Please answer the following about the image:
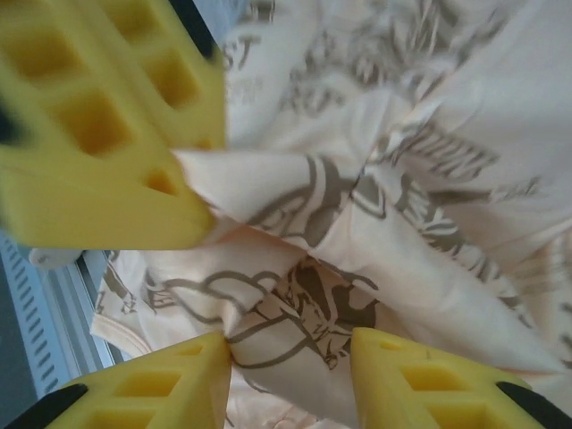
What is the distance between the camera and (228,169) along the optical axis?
67mm

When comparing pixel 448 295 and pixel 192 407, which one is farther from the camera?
pixel 448 295

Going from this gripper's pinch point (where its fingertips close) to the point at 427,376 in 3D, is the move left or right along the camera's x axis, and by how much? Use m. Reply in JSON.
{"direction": "right", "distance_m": 0.028}

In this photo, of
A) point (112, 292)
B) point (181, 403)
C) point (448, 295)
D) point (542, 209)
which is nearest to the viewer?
point (181, 403)

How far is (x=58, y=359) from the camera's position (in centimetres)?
26.5

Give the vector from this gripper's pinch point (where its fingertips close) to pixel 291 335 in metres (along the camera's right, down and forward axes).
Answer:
(0.000, -0.001, 0.005)

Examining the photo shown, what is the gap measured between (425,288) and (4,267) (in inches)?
15.13

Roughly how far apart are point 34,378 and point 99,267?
0.342 feet

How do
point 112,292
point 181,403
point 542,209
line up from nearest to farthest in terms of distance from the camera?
point 181,403 < point 542,209 < point 112,292

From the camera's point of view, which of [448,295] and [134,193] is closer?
[134,193]

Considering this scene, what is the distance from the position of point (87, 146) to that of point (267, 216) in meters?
0.036

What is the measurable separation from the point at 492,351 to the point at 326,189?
2.44 inches

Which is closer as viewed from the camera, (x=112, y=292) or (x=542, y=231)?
(x=542, y=231)

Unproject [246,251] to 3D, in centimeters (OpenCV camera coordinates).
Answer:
(-1.0, 0.9, 8.8)

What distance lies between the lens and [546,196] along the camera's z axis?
0.421ft

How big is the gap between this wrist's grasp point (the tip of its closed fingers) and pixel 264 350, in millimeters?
7

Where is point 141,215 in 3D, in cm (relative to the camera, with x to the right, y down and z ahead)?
(-2.7, 0.0, 6.4)

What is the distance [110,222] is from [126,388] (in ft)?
0.107

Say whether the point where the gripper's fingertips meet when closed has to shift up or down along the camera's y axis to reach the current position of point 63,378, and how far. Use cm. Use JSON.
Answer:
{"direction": "down", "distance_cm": 8.7}

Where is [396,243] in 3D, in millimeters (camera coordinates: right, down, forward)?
(27, 7, 86)

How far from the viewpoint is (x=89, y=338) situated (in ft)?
0.836

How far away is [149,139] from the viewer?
6.4cm

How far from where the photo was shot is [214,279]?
0.280 ft

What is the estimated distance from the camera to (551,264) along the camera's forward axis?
13.3cm

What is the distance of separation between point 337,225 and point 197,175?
0.118 ft

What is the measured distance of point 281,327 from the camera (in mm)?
97

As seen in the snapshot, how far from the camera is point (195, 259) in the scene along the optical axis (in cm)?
8.5
